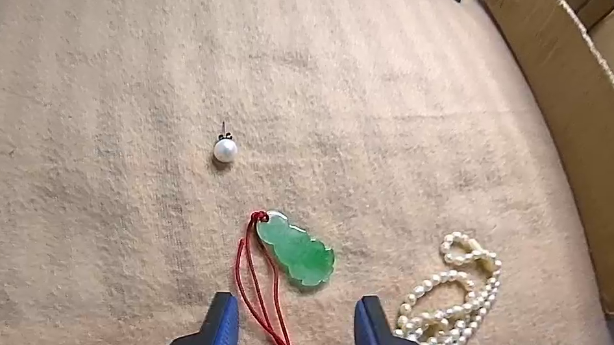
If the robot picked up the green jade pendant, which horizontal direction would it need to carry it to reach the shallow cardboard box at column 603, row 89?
right

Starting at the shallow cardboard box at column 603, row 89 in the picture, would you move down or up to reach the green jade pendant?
down

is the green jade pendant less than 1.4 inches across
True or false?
true

